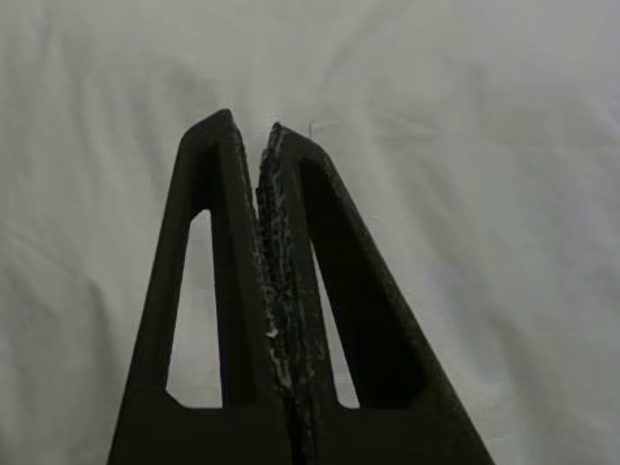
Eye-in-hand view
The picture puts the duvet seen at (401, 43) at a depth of 52cm.
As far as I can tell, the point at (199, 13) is 51cm from the camera.
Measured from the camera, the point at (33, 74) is 49cm away.
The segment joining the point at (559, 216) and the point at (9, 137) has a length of 33cm.
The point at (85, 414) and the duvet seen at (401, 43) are 30cm apart.
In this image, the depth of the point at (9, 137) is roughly 49cm.
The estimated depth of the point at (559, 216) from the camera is 52cm.
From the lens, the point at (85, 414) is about 51cm away.
